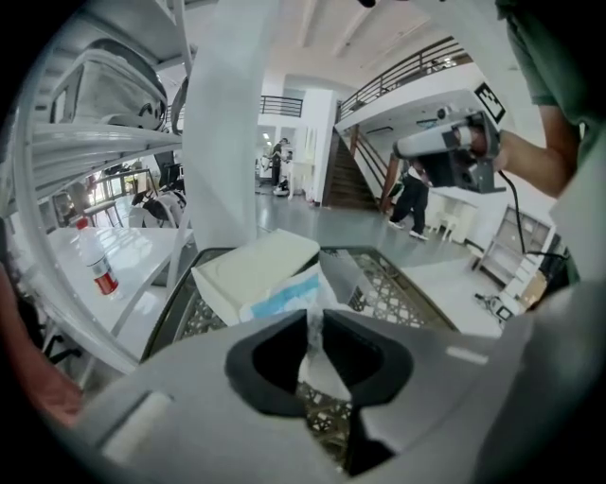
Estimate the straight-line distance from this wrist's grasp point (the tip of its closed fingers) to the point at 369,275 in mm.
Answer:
339

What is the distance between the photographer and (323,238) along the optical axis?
1.51 metres

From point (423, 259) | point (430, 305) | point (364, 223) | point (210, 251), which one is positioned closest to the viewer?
point (430, 305)

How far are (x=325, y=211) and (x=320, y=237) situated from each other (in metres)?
0.98

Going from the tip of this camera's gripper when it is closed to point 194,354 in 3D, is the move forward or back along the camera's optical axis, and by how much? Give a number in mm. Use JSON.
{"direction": "back", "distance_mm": 71}

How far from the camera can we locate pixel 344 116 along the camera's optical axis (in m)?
3.81

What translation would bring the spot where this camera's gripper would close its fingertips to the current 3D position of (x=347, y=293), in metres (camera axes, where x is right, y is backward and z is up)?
(0.081, -0.197, -0.068)

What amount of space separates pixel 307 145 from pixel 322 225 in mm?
2144

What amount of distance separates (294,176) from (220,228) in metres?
2.52

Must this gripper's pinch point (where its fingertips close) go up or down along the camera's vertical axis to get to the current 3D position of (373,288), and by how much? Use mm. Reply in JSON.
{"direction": "down", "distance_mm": 75}

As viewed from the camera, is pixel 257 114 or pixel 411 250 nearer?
pixel 257 114

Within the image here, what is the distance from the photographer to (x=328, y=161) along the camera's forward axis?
2.27 meters

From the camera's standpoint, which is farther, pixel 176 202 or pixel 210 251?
pixel 176 202

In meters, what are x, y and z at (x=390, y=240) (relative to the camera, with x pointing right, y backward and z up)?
(1.057, -1.682, -0.002)

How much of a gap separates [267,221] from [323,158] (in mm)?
1487

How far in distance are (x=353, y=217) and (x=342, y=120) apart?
12.463ft

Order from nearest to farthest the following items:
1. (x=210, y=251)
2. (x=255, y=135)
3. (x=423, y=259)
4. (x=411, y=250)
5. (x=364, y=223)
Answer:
(x=210, y=251) → (x=255, y=135) → (x=423, y=259) → (x=411, y=250) → (x=364, y=223)

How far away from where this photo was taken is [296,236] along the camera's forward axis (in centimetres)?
37.3

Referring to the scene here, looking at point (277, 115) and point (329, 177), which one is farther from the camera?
point (277, 115)

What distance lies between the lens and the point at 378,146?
11.395 feet

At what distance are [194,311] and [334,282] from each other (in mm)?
313

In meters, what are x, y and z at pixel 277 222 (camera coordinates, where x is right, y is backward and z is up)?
(-0.371, -1.730, 0.221)

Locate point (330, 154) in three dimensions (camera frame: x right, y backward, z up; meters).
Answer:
(0.394, -2.222, 1.481)

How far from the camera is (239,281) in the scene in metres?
0.22

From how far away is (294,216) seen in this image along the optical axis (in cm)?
199.8

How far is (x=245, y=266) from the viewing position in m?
0.26

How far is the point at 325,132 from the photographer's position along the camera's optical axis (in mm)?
2042
